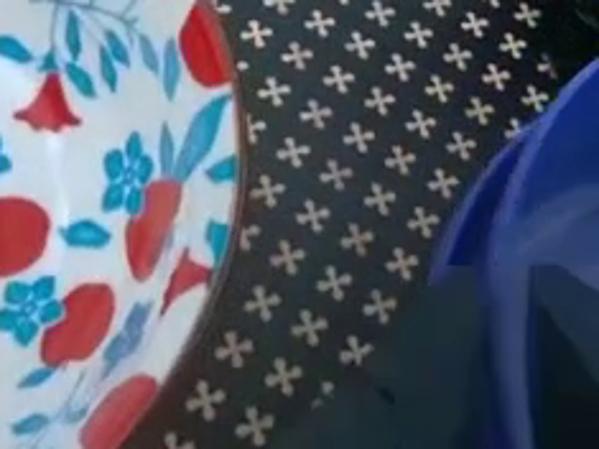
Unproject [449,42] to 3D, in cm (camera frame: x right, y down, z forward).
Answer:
(3.9, -4.7, 20.8)

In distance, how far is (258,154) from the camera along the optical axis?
0.191m

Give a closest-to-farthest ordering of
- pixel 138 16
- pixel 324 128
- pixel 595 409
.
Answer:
1. pixel 595 409
2. pixel 138 16
3. pixel 324 128

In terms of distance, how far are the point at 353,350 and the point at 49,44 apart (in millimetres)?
85

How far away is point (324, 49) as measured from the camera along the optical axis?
20.3cm

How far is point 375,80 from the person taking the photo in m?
0.202

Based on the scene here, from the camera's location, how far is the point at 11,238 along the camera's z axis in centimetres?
15.6

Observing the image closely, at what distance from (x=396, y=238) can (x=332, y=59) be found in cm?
4.8

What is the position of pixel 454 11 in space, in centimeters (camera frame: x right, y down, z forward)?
(4.1, -5.6, 21.2)

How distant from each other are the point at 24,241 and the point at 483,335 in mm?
98

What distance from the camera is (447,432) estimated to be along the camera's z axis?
0.210ft

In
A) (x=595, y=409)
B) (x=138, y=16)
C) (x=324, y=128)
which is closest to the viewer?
(x=595, y=409)

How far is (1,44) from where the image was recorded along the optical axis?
0.502 ft

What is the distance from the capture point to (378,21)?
8.17 inches

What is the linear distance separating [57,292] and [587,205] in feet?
0.309

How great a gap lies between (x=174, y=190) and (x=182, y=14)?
1.10 inches

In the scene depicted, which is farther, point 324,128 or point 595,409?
point 324,128

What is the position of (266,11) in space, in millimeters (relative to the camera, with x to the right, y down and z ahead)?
(-8, -53, 205)

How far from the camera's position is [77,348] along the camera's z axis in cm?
14.3

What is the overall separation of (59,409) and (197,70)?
0.184 feet

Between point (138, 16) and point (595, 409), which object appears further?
point (138, 16)

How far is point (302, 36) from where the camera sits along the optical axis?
0.203 metres
